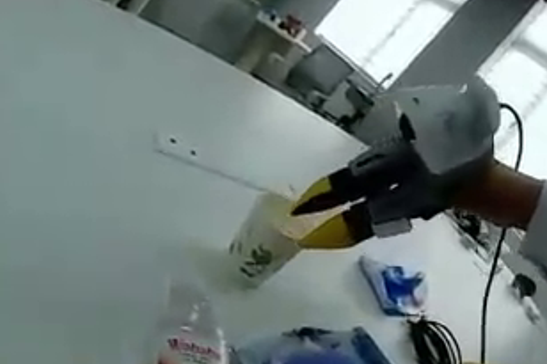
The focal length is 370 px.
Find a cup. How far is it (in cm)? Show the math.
Pixel: (269, 237)
Edge pixels: (247, 215), (294, 254)
Span in pixels = sqrt((294 - 247)^2 + (254 - 215)^2) = 61 px
Real span ≈ 5.8 cm
Distance = focal length * real span / span in pixels = 370 * 5.8 / 61 = 35.2 cm
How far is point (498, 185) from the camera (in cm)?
29.4
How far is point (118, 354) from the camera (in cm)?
22.6
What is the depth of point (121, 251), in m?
0.299
